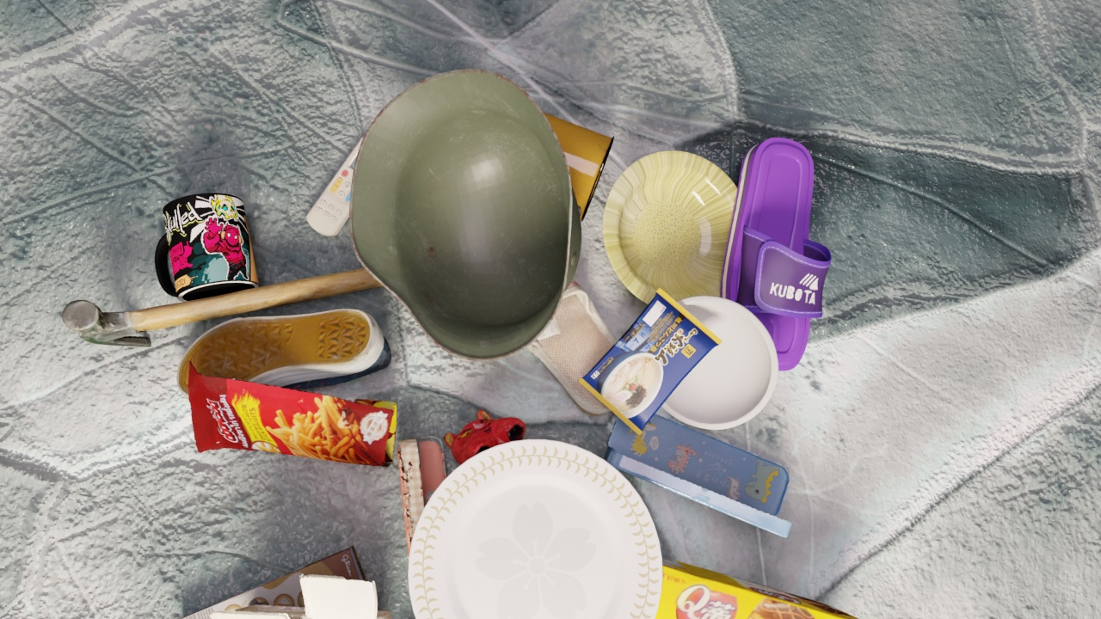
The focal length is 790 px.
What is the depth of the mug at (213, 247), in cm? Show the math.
Edges: (206, 193), (206, 297)
True size across the line of sight ≈ 11.3 cm
Apparent size = 297 - 193 = 104 px
Distance from the camera = focal length * true size / apparent size = 790 * 11.3 / 104 = 85.8 cm
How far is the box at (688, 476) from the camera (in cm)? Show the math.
Edges: (608, 446), (791, 523)
True size across the line of sight ≈ 21.4 cm
Apparent size = sqrt((791 - 608)^2 + (523 - 446)^2) = 199 px
Distance from the camera = focal length * true size / apparent size = 790 * 21.4 / 199 = 85.0 cm
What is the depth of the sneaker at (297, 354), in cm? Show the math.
Edges: (180, 365), (389, 346)
True size across the line of sight ≈ 22.5 cm
Apparent size = sqrt((389 - 180)^2 + (365 - 346)^2) = 210 px
Distance from the camera = focal length * true size / apparent size = 790 * 22.5 / 210 = 84.6 cm
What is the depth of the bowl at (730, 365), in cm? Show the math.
Edges: (719, 297), (719, 430)
True size across the line of sight ≈ 14.7 cm
Apparent size = 430 - 297 = 133 px
Distance from the camera = focal length * true size / apparent size = 790 * 14.7 / 133 = 87.3 cm
